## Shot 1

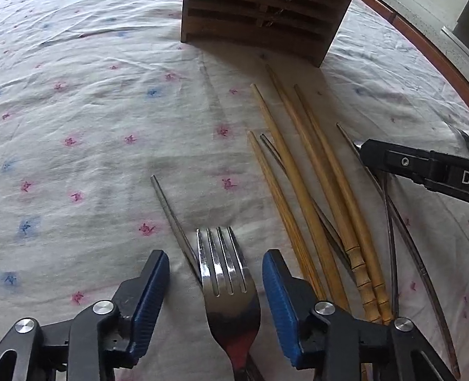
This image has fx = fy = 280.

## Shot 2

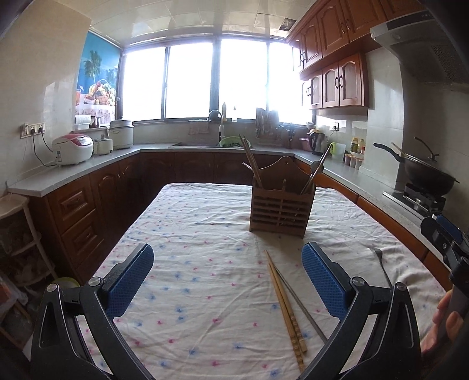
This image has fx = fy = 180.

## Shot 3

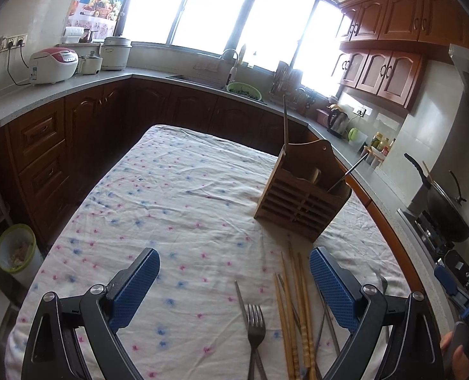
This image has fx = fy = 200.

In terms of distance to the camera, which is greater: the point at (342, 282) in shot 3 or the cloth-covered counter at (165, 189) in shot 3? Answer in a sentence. Between the point at (342, 282) in shot 3 and the cloth-covered counter at (165, 189) in shot 3, the object deeper in the scene is the cloth-covered counter at (165, 189) in shot 3.
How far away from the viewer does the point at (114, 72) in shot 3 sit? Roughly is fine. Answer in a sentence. The point at (114, 72) in shot 3 is at a depth of 1116 millimetres.
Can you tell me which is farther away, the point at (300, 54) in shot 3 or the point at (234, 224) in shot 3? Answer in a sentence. Between the point at (300, 54) in shot 3 and the point at (234, 224) in shot 3, the one lying at greater depth is the point at (300, 54) in shot 3.
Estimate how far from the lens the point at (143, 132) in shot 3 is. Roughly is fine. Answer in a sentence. The distance from the camera to the point at (143, 132) in shot 3 is 1459 millimetres.
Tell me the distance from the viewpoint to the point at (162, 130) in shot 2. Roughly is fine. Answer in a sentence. The estimated depth of the point at (162, 130) in shot 2 from the camera is 2036 millimetres.
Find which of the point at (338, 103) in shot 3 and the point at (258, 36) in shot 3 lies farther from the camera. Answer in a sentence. Given the point at (338, 103) in shot 3 and the point at (258, 36) in shot 3, the farther one from the lens is the point at (338, 103) in shot 3.
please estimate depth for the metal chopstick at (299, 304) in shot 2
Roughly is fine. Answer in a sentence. The picture puts the metal chopstick at (299, 304) in shot 2 at a depth of 232 millimetres.
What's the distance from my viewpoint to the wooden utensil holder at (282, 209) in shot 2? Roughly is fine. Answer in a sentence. From the lens, the wooden utensil holder at (282, 209) in shot 2 is about 408 millimetres away.
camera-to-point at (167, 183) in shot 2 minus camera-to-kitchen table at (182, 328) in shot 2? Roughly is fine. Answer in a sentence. The distance from the camera to the point at (167, 183) in shot 2 minus the distance to the kitchen table at (182, 328) in shot 2 comes out to 1454 millimetres.
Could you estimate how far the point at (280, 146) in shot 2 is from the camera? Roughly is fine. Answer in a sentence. The point at (280, 146) in shot 2 sits 1902 millimetres from the camera.
